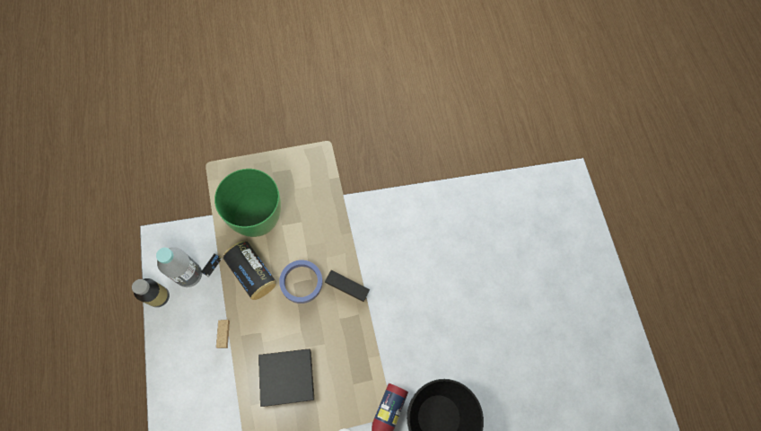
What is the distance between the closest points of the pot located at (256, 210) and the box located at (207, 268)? 0.067 metres
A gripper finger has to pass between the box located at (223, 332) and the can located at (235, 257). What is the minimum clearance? 0.066 metres
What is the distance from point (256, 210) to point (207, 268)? 0.176 metres
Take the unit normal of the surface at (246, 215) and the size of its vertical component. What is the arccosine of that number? 0 deg
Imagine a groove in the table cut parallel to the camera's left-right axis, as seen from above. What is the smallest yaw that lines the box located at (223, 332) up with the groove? 89 deg
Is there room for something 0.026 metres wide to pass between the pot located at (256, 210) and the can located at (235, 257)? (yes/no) No
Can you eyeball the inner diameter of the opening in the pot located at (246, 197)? 0.134 metres
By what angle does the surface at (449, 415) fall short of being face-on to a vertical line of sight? 0 deg
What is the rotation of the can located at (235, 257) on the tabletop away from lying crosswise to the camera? 52 deg
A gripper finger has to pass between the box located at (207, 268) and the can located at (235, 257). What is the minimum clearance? 0.014 metres
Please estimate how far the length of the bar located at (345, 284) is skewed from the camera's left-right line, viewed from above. 26 deg
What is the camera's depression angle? 70 deg
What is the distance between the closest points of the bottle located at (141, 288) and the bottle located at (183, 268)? 0.024 metres
